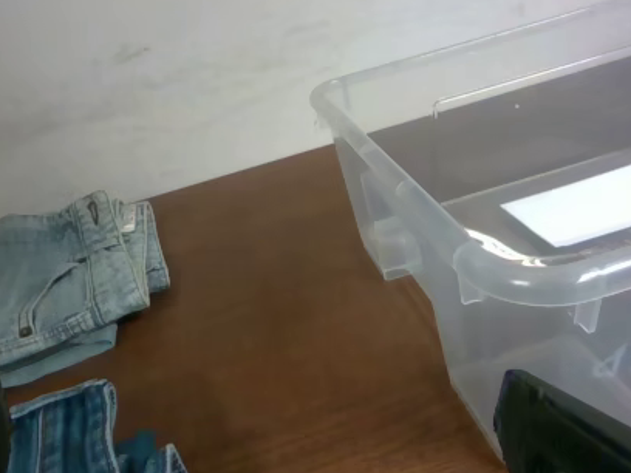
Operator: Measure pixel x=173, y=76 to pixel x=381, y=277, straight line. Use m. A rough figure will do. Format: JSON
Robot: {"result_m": 0.34}
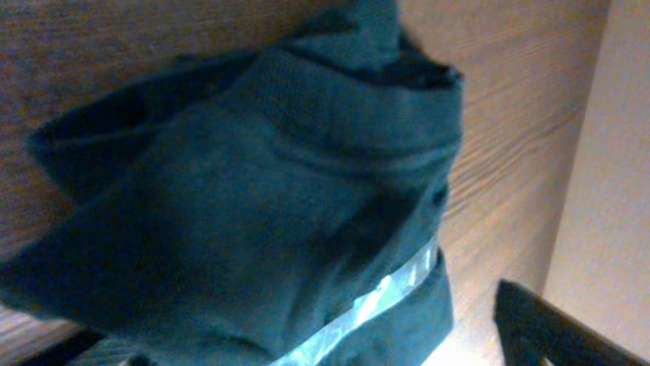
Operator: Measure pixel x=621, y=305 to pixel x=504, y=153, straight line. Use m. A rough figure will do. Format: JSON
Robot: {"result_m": 0.29}
